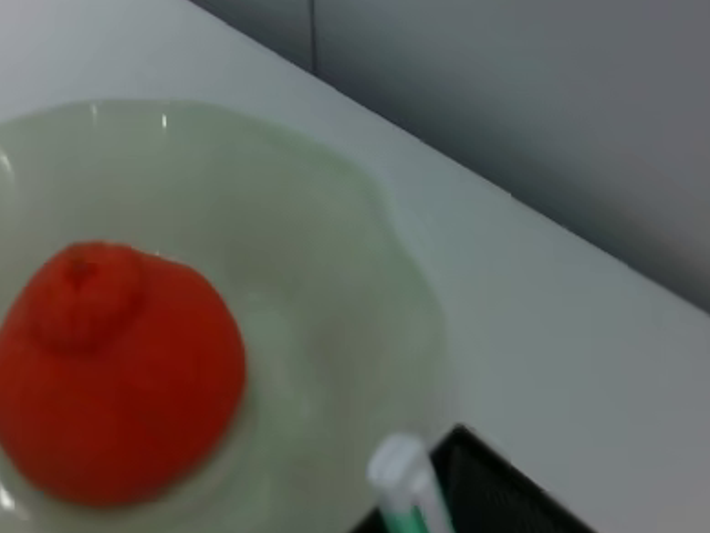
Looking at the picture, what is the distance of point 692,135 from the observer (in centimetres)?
41.1

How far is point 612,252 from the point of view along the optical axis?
19.03 inches

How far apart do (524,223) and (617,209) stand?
1.57 inches

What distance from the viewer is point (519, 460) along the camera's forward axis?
15.45 inches

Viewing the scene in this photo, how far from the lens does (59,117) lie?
0.42 meters

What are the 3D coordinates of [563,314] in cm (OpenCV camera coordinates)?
(8.2, 1.9, 43.4)

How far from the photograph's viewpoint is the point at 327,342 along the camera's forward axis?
1.342 feet

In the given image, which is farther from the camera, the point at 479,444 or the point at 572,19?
the point at 572,19

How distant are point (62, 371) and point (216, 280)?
3.73 inches

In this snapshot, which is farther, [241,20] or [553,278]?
[241,20]

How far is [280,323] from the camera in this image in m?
0.42

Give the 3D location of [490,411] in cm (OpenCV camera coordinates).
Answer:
(5.0, 5.3, 40.6)

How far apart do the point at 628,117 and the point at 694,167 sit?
0.03 meters

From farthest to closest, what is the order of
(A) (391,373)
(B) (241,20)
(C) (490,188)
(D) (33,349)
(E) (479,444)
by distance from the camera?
(B) (241,20), (C) (490,188), (A) (391,373), (D) (33,349), (E) (479,444)

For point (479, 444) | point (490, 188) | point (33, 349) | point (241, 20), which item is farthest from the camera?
point (241, 20)

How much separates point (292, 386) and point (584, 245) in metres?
0.14

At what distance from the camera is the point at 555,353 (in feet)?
1.38

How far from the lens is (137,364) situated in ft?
1.15

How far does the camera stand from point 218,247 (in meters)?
0.43

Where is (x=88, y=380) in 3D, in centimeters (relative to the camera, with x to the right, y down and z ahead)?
(-8.1, 3.5, 34.6)

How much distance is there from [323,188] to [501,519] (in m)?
0.18

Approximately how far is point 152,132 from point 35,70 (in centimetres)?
12.6

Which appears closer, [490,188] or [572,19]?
[572,19]
